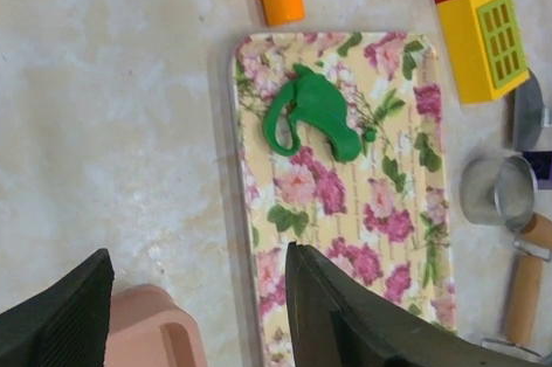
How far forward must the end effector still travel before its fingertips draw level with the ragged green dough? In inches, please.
8 inches.
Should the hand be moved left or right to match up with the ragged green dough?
Right.
